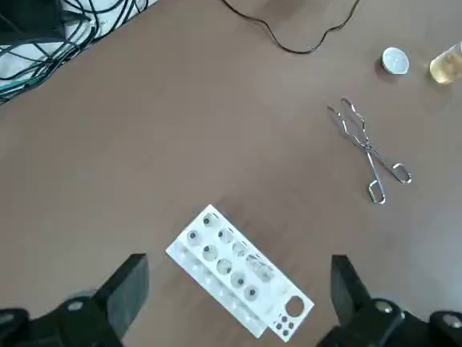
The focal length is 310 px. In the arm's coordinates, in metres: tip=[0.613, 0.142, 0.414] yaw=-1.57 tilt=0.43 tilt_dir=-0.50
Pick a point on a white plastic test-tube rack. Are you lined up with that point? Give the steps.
White plastic test-tube rack: at (211, 250)
Spot straight below the gripper: (208, 245)
Offset right in the picture ≈ 0.004 m
Offset up in the picture ≈ -0.007 m
Picture right, in the arm's axes = (cos(yaw), sin(yaw)) = (cos(-1.57), sin(-1.57)) = (0.001, -1.000)
Picture up, in the arm's axes = (-sin(yaw), cos(yaw)) = (1.000, 0.001)
Move = offset right * picture right + offset up * picture up = 0.004 * (0.001, -1.000) + (-0.007) * (1.000, 0.001) = (-0.007, -0.004) m
Target = tip + move = (0.613, 0.142) + (-0.007, -0.004) = (0.606, 0.138) m
Distance to move = sqrt((-0.007)^2 + (-0.004)^2) = 0.008 m
Lined up (within 0.02 m)? 0.008 < 0.02, so yes
